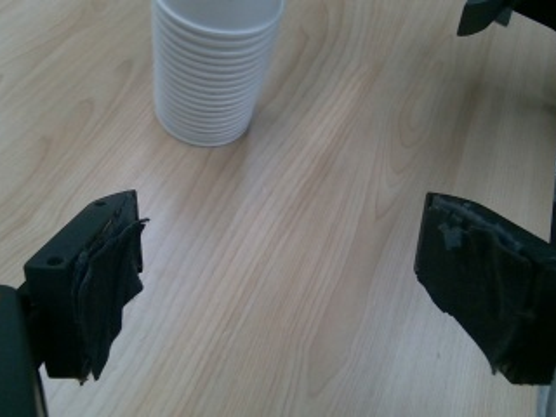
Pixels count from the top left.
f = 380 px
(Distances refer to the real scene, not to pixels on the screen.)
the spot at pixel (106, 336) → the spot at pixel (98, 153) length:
20 cm.
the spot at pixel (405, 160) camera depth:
31 cm.
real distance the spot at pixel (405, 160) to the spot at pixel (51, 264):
28 cm.
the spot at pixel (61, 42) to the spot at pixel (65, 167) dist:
12 cm.
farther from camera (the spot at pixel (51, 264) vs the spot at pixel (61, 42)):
The spot at pixel (61, 42).
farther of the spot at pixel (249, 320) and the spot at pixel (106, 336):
The spot at pixel (249, 320).
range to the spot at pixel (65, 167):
23 cm.
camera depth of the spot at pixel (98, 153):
24 cm.
